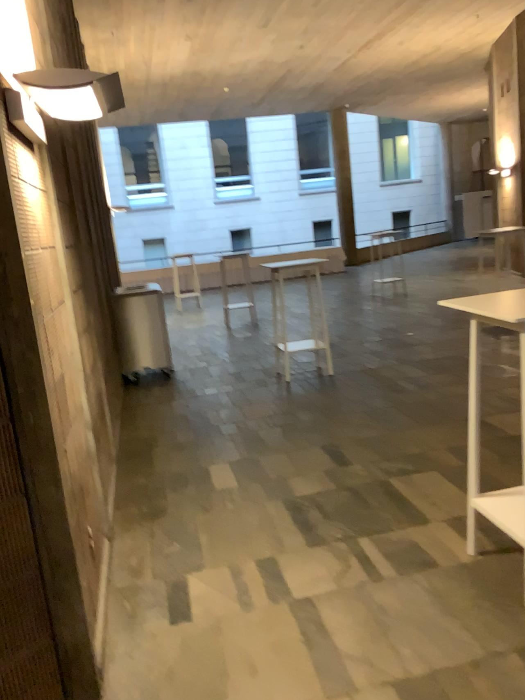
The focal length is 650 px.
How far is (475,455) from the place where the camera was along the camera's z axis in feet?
10.3

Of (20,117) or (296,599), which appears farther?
(296,599)

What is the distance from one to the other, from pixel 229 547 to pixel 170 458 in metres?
1.45

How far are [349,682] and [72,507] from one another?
116 cm

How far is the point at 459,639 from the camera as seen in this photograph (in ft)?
7.89

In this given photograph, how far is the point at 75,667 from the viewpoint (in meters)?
2.22

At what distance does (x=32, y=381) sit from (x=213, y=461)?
2604 mm

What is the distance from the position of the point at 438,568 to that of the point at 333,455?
155cm

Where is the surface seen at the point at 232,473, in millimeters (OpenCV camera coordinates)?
(-196, 808, 4272)

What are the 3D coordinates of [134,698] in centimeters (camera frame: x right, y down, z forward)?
(-45, 122, 231)

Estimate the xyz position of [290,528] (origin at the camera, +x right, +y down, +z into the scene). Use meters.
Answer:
(0.15, 0.94, 3.43)

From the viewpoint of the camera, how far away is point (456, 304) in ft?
8.75

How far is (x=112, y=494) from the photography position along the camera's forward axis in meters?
4.00

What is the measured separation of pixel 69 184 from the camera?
13.6ft

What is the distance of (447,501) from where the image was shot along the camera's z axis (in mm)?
3495

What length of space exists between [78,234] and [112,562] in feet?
7.21

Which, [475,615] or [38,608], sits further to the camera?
[475,615]

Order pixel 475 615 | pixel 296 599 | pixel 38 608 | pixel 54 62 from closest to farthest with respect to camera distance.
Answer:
pixel 38 608 < pixel 475 615 < pixel 296 599 < pixel 54 62

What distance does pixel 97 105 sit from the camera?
2.59 m

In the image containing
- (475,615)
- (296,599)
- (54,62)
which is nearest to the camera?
(475,615)

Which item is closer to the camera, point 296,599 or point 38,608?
point 38,608

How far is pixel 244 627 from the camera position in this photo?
8.66 ft

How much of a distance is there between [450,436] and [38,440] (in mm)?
3075
